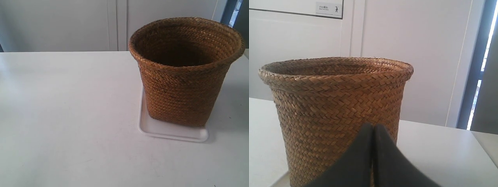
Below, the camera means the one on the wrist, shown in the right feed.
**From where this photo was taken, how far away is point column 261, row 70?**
The depth is 27.9 cm.

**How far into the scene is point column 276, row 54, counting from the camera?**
Approximately 108.7 cm.

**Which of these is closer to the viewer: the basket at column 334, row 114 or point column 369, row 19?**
It's the basket at column 334, row 114.

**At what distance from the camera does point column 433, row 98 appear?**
That's 98.3 cm.

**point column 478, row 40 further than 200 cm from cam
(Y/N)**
N

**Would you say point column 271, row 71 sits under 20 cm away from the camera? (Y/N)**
N

